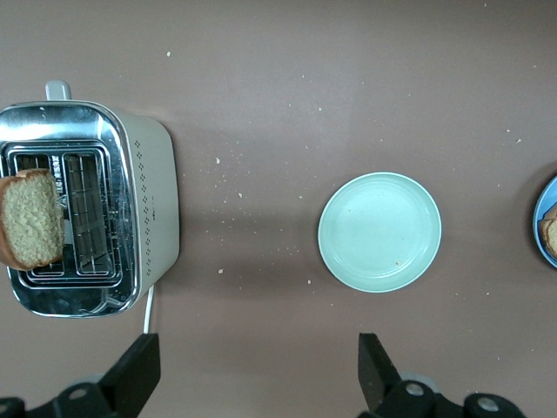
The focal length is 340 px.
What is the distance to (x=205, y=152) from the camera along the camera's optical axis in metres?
0.54

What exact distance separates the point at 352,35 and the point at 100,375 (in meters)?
0.72

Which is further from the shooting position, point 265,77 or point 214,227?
point 214,227

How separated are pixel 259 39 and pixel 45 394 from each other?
0.73 meters

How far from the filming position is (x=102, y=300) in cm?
38.8

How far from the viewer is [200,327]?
0.59m

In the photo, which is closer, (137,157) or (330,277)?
(137,157)

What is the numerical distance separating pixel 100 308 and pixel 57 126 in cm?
20.8

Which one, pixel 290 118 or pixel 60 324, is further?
pixel 60 324

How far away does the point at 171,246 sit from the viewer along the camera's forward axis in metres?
0.51

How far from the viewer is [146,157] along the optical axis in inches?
16.38

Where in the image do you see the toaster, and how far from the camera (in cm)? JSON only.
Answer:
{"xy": [87, 219], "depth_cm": 39.1}

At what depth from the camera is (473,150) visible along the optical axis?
53.6 centimetres

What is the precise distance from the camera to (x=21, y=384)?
611mm

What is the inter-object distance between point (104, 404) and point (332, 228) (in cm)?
47.5

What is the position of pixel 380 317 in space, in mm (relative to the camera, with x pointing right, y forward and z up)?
(174, 587, -183)

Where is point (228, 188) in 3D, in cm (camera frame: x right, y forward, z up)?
(-8.6, 54.9, 3.9)

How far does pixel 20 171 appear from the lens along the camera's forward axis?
1.190 feet
